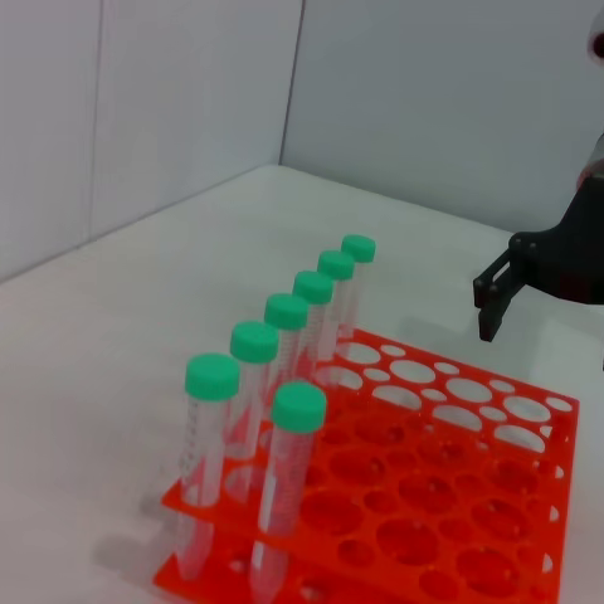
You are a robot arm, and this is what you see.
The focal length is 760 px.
Let me know the depth of the test tube at 213,374.
[A] 296 millimeters [B] 474 millimeters [C] 185 millimeters
Answer:
[A]
Quick one: depth of the green cap at 300,403?
[A] 597 millimeters [B] 142 millimeters [C] 69 millimeters [D] 291 millimeters
Answer:
[D]
How wide is the green cap at 300,403 where the fingers would close on it? [mm]
Answer:
20 millimeters
